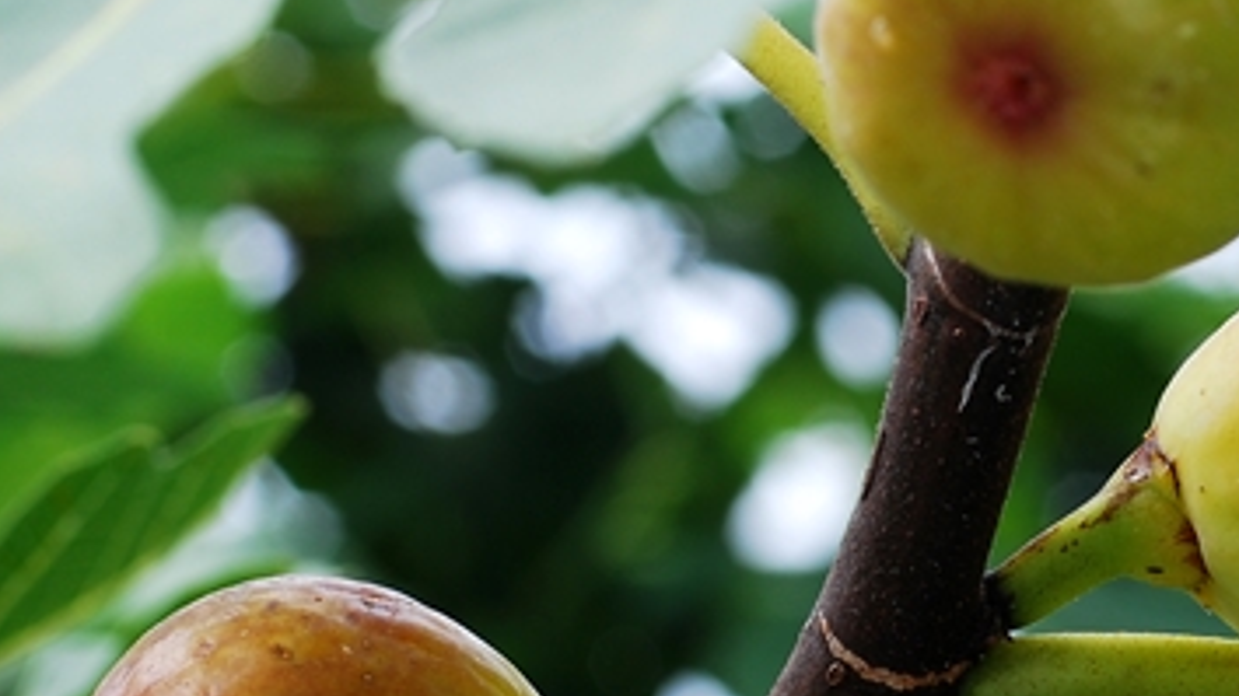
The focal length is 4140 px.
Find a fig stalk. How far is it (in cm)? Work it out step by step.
Location: (1107, 543)
Opposite edges: (995, 599), (1177, 505)
Span in pixels = √((1177 - 995)² + (599 - 505)²) = 205 px
True span ≈ 1.7 cm
Distance = focal length × true span / span in pixels = 4140 × 1.7 / 205 = 34.3 cm
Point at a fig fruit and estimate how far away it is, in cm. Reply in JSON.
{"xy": [1093, 12], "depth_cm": 28.6}
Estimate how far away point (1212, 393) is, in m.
0.34
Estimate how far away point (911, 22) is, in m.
0.29
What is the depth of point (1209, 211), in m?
0.29
